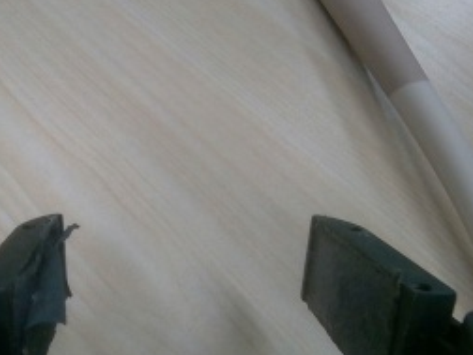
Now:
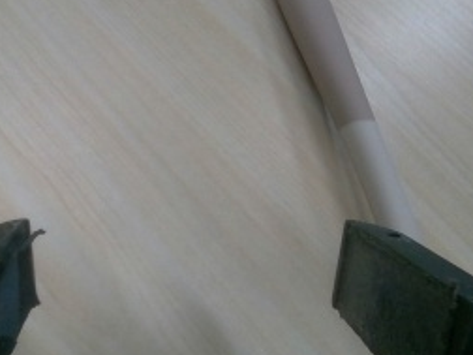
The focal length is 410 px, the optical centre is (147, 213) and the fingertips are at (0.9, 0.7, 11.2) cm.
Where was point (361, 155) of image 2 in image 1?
[417, 120]
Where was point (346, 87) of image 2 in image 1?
[391, 52]
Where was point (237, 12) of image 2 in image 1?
out of view
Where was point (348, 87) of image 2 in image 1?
[393, 52]
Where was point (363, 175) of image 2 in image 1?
[421, 140]
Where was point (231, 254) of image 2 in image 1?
[289, 232]
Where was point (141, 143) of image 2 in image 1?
[183, 127]
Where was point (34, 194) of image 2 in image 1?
[80, 185]
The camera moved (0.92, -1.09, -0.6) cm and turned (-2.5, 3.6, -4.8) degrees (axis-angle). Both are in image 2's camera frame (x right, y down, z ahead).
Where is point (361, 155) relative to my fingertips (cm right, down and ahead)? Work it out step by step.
Same point in image 1: (417, 120)
Lens distortion: small
With the camera's turn undone = (417, 120) rotated by (2.5, -3.6, 4.8) degrees = (391, 126)
Parallax in x = 391 - 361 = 30 px
Pixels from centre = 391 - 147 = 244 px
Depth = (focal length × move right - pixels from centre × move ahead) / parallax = (410 × 0.92 - 244 × (-0.6)) / 30 = (377.2 - (-146.4)) / 30 = 523.6 / 30 = 17.5 cm
Right of the camera = (x - centre x) × depth / focal length = (361 - 147) × 17.5 / 410 = 9.1 cm
Down from the camera = (y - centre y) × depth / focal length = (155 - 213) × 17.5 / 410 = -2.5 cm
Offset = (right, down, depth) - fingertips = (9.1, -2.5, 17.5) - (0.9, 0.7, 11.2) = (8.2, -3.2, 6.3) cm
If I closed now, would that point be between the fingertips? no
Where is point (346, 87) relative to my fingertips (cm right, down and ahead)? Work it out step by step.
Same point in image 1: (391, 52)
Lens distortion: small
With the camera's turn undone = (391, 52) rotated by (2.5, -3.6, 4.8) degrees = (374, 57)
Parallax in y = 57 - 87 = -30 px
Pixels from centre = 57 - 213 = -156 px
Depth = (focal length × move down - pixels from centre × move ahead) / parallax = (410 × (-1.09) - (-156) × (-0.6)) / (-30) = (-446.9 - 93.6) / (-30) = -540.5 / (-30) = 18.0 cm
Right of the camera = (x - centre x) × depth / focal length = (346 - 147) × 18.0 / 410 = 8.7 cm
Down from the camera = (y - centre y) × depth / focal length = (87 - 213) × 18.0 / 410 = -5.5 cm
Offset = (right, down, depth) - fingertips = (8.7, -5.5, 18.0) - (0.9, 0.7, 11.2) = (7.8, -6.2, 6.8) cm
If I closed now, would that point be between the fingertips? no
